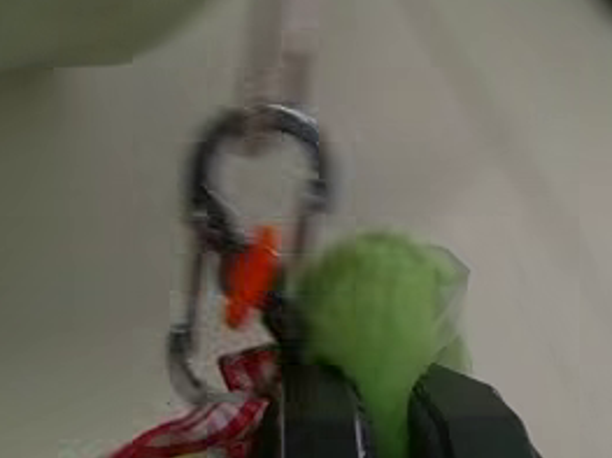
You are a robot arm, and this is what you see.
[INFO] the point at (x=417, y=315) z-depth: 90 mm
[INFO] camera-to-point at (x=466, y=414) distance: 78 mm
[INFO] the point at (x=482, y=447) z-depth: 74 mm
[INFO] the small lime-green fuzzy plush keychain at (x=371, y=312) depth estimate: 89 mm
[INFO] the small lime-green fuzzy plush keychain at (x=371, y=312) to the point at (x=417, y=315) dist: 5 mm
